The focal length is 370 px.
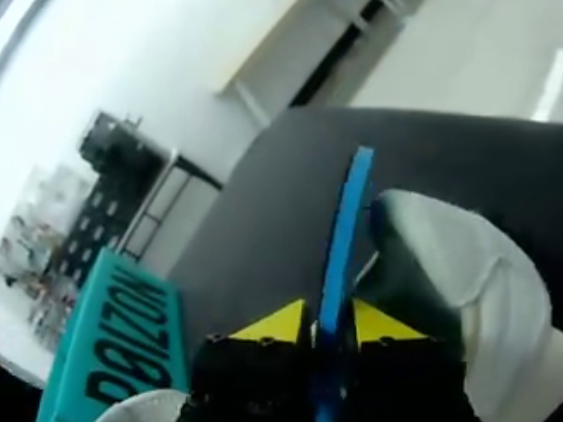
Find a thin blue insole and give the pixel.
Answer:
[345,226]

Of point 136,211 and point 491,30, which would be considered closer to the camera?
point 491,30

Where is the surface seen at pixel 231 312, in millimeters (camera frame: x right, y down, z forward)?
(-63, 125, 434)

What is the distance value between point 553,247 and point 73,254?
114.99 inches

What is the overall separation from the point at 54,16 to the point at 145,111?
46.49 inches

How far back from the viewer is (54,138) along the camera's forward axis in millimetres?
2485

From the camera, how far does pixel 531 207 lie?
182 mm

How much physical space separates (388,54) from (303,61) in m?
0.815

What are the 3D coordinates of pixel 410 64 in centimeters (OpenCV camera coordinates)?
(78.2, -89.1, 199.7)

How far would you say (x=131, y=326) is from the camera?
1.496 ft

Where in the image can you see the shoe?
[493,293]

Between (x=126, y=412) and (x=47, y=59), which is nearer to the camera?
(x=126, y=412)

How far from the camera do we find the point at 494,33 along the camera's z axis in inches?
57.29

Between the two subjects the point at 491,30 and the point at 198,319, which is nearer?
the point at 198,319

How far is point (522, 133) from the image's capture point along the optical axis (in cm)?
21.1

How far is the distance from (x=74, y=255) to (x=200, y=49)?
1.876 metres

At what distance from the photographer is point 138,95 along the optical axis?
258.3cm

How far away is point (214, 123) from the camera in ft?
9.149

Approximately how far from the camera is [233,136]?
2855 millimetres
